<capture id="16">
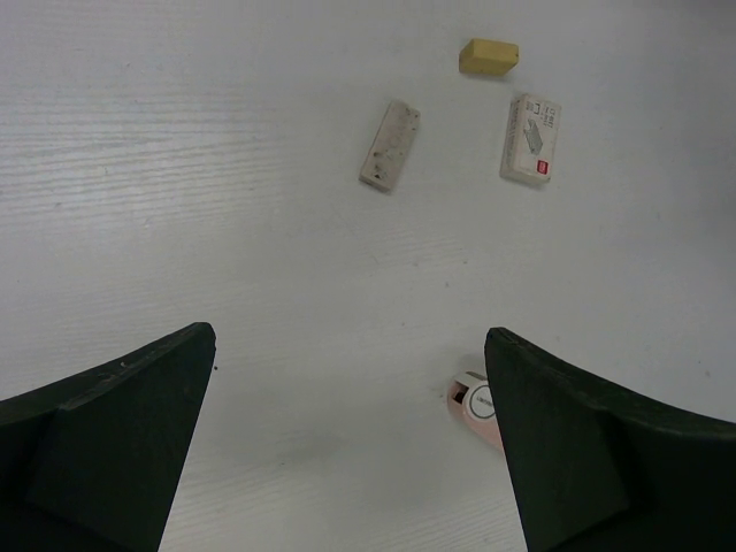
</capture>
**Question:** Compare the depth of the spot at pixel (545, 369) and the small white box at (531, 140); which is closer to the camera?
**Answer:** spot at pixel (545, 369)

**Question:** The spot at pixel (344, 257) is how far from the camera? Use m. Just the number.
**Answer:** 0.278

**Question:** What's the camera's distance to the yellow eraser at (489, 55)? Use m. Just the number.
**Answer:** 0.281

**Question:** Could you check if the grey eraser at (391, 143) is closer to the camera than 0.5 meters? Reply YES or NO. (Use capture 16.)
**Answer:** YES

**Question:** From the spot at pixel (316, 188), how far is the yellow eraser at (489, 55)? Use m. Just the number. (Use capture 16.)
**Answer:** 0.138

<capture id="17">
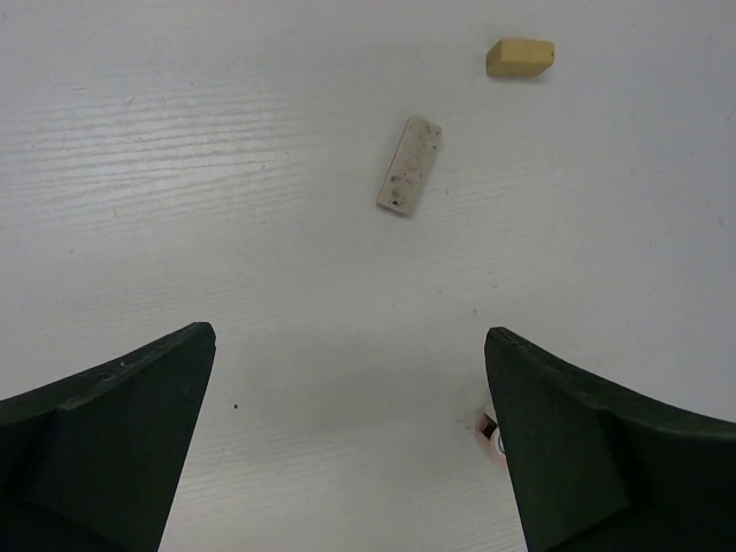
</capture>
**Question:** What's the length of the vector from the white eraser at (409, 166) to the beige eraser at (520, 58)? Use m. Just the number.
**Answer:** 0.085

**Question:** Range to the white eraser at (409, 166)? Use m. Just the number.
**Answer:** 0.253

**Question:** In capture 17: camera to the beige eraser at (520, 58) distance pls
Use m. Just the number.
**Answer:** 0.248

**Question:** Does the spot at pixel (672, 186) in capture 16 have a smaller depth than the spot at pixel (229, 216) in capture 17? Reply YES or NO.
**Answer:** NO

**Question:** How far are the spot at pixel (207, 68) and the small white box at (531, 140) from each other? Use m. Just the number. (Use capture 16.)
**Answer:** 0.206

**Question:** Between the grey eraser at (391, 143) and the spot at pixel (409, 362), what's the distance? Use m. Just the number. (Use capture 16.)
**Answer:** 0.138

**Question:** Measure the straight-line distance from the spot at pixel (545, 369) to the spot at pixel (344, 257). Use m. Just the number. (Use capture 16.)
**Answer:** 0.187

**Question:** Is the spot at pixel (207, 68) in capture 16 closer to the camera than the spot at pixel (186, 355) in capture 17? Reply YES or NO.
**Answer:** NO

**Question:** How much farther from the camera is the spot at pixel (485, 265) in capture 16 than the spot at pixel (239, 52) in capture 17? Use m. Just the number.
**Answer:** 0.057

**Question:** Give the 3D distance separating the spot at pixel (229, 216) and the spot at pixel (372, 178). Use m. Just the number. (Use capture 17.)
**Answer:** 0.084

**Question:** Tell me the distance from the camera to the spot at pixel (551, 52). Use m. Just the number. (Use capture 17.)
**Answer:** 0.250

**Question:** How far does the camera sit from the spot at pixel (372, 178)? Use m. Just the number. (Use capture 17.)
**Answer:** 0.260

